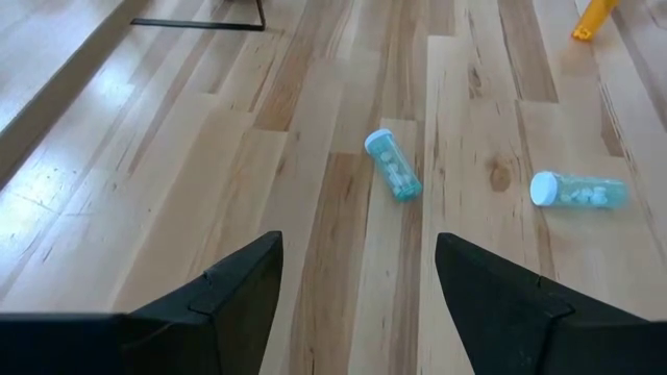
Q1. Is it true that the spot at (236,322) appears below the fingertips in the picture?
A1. Yes.

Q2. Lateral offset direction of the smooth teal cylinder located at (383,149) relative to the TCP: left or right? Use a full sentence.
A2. To center on the smooth teal cylinder located at (383,149), the arm must translate right.

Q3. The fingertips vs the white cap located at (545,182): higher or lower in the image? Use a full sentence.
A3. The fingertips are lower in the image.

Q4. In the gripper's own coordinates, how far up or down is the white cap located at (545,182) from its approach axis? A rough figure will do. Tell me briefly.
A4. The gripper should go 0.03 m down.

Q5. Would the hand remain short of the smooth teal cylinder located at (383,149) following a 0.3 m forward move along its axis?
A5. No.

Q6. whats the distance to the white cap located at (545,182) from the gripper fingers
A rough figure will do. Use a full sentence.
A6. The white cap located at (545,182) lies roughly 0.22 m from the fingertips.

